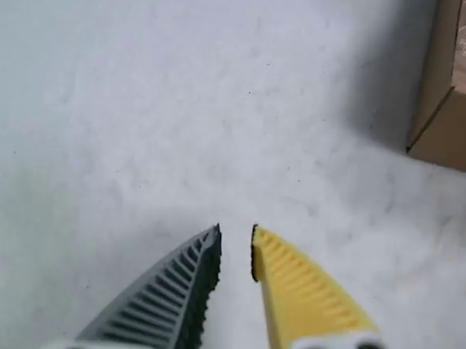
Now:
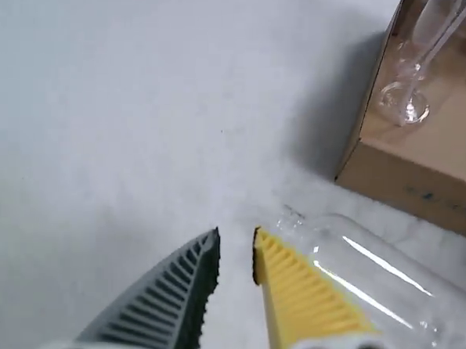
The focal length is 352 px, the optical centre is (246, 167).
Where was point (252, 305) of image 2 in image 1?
hidden
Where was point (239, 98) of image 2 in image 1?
[271, 59]
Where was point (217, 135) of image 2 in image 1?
[247, 105]
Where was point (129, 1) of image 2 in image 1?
out of view
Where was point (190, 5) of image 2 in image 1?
out of view
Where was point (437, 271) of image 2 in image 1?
out of view
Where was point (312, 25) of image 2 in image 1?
out of view
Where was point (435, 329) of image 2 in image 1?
out of view
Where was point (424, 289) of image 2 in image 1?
out of view
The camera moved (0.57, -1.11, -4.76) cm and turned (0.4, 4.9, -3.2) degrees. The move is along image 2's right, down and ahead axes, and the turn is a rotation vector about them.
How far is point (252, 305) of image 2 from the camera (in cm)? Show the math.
Same point in image 1: hidden, so can't triangulate
Depth: about 19.7 cm
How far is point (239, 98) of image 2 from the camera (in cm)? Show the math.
Same point in image 1: (271, 59)
Lens distortion: small
Without the rotation = (271, 59) rotated by (-0.4, -4.9, 3.2) degrees = (247, 63)
Disparity in y = 63 - 98 = -35 px
Pixels from centre = 63 - 167 = -104 px
Depth = (focal length * move down - pixels from centre * move ahead) / disparity = (352 * (-1.11) - (-104) * (-4.76)) / (-35) = (-390.72 - 495.04) / (-35) = -885.76 / (-35) = 25.3 cm
